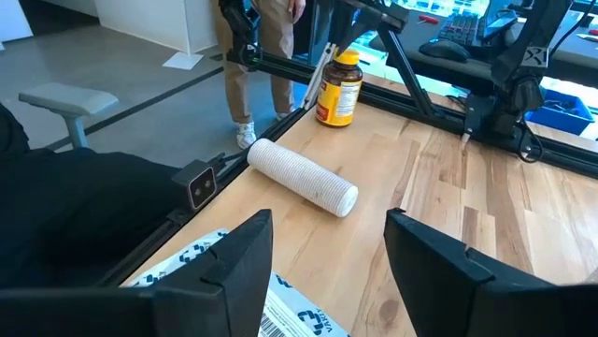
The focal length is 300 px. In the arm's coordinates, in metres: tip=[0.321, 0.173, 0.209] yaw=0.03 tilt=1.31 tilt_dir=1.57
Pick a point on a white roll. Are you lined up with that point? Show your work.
White roll: at (301, 175)
Going straight down, the gripper lands: below the picture
Offset right in the picture: about 0.001 m
Offset up in the picture: about 0.244 m
Picture right, in the arm's axes = (cos(yaw), sin(yaw)) = (cos(0.03), sin(0.03)) = (1.000, 0.030)
Picture up, in the arm's axes = (-sin(yaw), cos(yaw)) = (-0.030, 1.000)
Move = offset right * picture right + offset up * picture up = 0.001 * (1.000, 0.030) + 0.244 * (-0.030, 1.000) = (-0.006, 0.244) m
Target = tip + move = (0.321, 0.173) + (-0.006, 0.244) = (0.315, 0.417) m
Distance to move = sqrt((-0.006)^2 + 0.244^2) = 0.244 m
Lined up (within 0.02 m)? 0.244 >= 0.02, so no
